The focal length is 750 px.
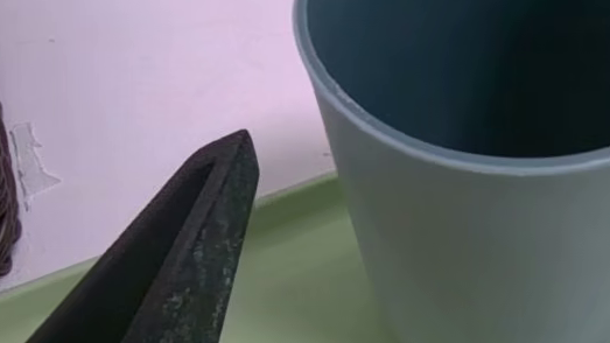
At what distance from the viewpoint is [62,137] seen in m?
0.273

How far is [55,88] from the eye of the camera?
11.33 inches

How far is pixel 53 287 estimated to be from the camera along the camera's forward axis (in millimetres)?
221

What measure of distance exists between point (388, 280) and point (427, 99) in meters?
0.046

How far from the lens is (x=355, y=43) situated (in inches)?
5.73

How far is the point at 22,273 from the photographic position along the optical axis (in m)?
0.242

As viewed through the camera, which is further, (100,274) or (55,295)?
(55,295)

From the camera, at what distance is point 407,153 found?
105 mm

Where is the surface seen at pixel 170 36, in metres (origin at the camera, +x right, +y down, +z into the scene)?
(-0.047, -0.049, 0.294)

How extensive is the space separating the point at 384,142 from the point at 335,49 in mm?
37

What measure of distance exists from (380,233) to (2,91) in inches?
7.80

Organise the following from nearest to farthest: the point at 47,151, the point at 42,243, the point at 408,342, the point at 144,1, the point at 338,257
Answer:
1. the point at 408,342
2. the point at 338,257
3. the point at 42,243
4. the point at 47,151
5. the point at 144,1

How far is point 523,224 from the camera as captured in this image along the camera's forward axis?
10.9 centimetres

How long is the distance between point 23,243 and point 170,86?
7.0 cm

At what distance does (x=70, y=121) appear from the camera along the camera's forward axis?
0.906 ft

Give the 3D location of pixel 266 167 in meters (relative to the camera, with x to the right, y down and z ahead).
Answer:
(-0.011, -0.001, 0.248)

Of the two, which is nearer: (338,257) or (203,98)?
(338,257)
